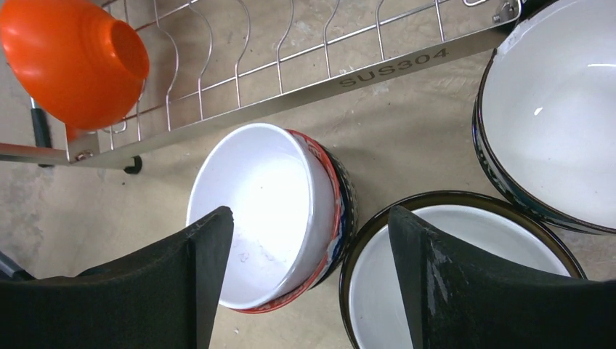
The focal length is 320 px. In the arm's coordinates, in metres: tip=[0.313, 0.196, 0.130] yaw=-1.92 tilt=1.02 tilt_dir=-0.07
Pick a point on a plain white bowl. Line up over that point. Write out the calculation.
Plain white bowl: pixel (261, 177)
Where the gripper would land: (326, 210)
Offset right in the picture ≈ -0.057 m
Offset up in the picture ≈ 0.021 m
Picture right, in the arm's axes = (cos(yaw), sin(yaw)) = (cos(-1.92), sin(-1.92)) = (-0.342, -0.940)
Picture up, in the arm's axes = (-sin(yaw), cos(yaw)) = (0.940, -0.342)
Move = offset right · picture right + offset up · picture up = -0.057 · (-0.342, -0.940) + 0.021 · (0.940, -0.342) = (0.039, 0.046) m
Target = tip + move = (0.313, 0.196) + (0.039, 0.046) = (0.352, 0.242) m
Length of the move = √(0.039² + 0.046²) = 0.060 m
Already lined up (within 0.02 m)? 0.060 ≥ 0.02, so no
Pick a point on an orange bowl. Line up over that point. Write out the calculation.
Orange bowl: pixel (75, 52)
Where the gripper would land: (326, 210)
Offset right in the picture ≈ -0.186 m
Offset up in the picture ≈ 0.114 m
Picture right, in the arm's axes = (cos(yaw), sin(yaw)) = (cos(-1.92), sin(-1.92)) = (-0.342, -0.940)
Picture up, in the arm's axes = (-sin(yaw), cos(yaw)) = (0.940, -0.342)
Move = offset right · picture right + offset up · picture up = -0.186 · (-0.342, -0.940) + 0.114 · (0.940, -0.342) = (0.171, 0.136) m
Target = tip + move = (0.313, 0.196) + (0.171, 0.136) = (0.484, 0.332) m
Length of the move = √(0.171² + 0.136²) = 0.218 m
Already lined up (within 0.02 m)? 0.218 ≥ 0.02, so no
